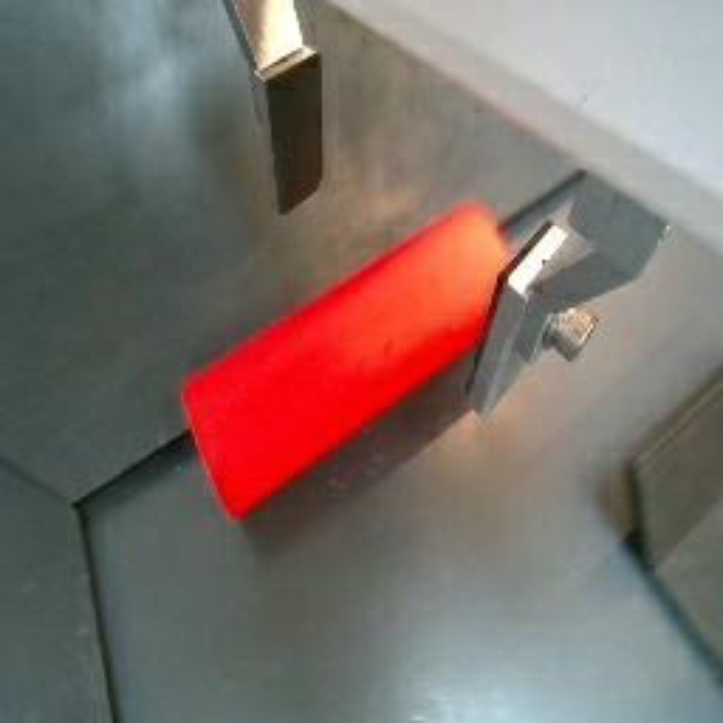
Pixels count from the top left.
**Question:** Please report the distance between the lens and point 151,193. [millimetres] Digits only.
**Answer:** 199

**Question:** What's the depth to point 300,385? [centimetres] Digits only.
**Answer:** 17.9

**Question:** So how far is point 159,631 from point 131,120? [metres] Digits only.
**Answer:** 0.166

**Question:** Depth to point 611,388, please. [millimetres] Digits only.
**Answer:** 223

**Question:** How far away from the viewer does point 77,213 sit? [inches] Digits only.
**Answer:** 7.5

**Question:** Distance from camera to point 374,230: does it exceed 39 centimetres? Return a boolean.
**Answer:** False

